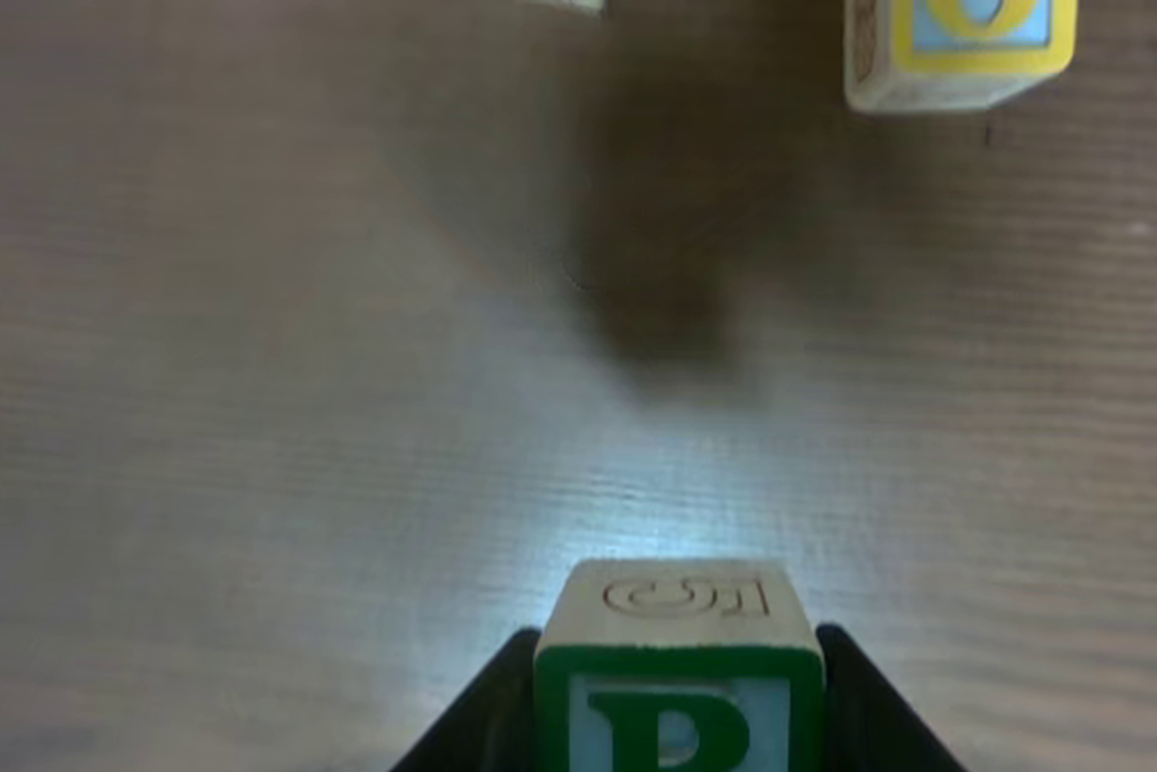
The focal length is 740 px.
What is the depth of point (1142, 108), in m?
0.148
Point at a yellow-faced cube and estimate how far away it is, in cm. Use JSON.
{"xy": [944, 55], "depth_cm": 11.8}
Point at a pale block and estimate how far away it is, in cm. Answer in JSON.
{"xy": [682, 670], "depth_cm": 7.4}
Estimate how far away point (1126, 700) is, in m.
0.175
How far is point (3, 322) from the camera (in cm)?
15.4
